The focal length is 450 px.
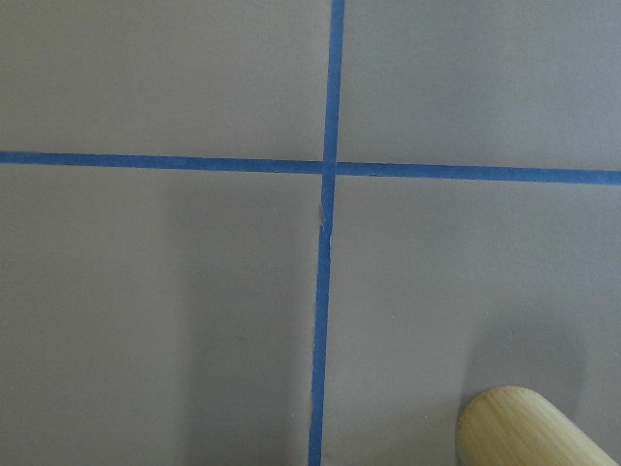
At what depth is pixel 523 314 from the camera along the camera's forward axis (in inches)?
13.38

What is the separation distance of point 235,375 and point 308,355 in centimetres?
6.1

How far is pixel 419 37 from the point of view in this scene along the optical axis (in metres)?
0.34

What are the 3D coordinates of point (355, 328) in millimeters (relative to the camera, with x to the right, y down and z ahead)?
(34, 76, 351)

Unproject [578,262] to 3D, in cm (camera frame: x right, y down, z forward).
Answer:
(20.0, 2.3, 33.6)

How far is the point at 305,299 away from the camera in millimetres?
354

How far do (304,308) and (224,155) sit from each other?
0.14 metres

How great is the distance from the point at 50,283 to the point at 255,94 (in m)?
0.23

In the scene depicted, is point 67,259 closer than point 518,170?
No

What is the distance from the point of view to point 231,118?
0.36 metres

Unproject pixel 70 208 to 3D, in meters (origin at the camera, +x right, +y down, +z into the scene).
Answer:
(-0.198, -0.019, 0.368)

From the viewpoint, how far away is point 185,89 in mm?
358

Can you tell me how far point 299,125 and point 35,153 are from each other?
8.63 inches

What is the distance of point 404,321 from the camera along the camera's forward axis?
1.140 feet

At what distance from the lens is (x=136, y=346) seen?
365mm

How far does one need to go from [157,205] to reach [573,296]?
330 millimetres

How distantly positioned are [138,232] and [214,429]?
17.1 cm

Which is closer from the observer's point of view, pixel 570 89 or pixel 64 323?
pixel 570 89

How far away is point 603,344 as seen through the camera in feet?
1.10

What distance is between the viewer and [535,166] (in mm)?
338

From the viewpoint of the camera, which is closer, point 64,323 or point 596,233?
point 596,233
